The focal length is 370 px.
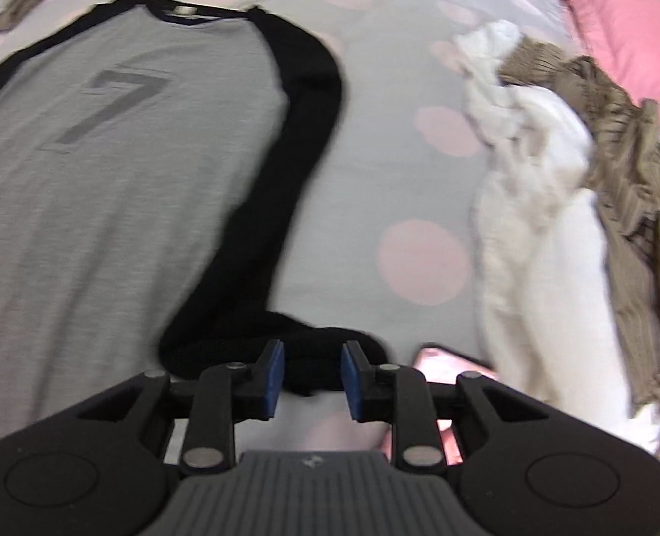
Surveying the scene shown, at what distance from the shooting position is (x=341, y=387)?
23.5 centimetres

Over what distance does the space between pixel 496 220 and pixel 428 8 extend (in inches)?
15.70

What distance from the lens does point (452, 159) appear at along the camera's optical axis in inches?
13.03

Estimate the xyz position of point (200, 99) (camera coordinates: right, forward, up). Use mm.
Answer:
(-119, 306, 155)

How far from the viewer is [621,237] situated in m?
0.235

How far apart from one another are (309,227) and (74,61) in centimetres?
34.8

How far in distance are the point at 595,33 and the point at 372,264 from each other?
2.445 ft

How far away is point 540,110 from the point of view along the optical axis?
0.977 ft

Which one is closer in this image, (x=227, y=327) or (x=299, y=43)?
(x=227, y=327)

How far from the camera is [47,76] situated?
0.292 meters

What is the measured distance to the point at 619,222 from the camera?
9.44 inches

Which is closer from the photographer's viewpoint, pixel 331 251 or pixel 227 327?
pixel 227 327

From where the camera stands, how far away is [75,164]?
259 millimetres

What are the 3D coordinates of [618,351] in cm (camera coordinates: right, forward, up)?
(22.1, 21.7, -6.4)

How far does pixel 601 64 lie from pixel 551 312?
2.017 ft

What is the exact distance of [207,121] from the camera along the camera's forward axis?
29.6 cm

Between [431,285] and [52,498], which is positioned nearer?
[52,498]

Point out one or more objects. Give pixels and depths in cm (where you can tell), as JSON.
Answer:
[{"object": "bunched cuff", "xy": [321, 356], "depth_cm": 23.6}, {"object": "pink pillow", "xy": [620, 25]}, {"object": "shirt", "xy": [96, 174], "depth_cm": 26.0}, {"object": "phone", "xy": [445, 364], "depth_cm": 24.9}]
